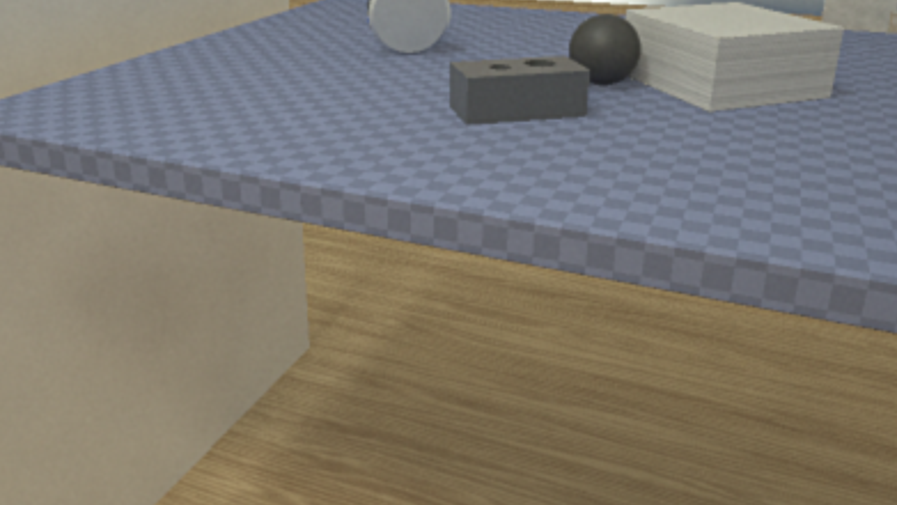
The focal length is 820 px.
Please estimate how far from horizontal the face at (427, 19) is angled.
about 90°
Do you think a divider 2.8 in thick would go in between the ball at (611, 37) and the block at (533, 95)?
no
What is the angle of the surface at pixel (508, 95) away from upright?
about 0°
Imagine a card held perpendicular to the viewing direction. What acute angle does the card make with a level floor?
about 63°
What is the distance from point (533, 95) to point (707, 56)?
about 5.8 in
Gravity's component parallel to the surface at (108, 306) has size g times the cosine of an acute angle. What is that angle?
about 0°
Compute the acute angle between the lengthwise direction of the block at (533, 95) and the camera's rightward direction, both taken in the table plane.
about 15°
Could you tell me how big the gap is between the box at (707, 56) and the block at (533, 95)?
about 3.7 in
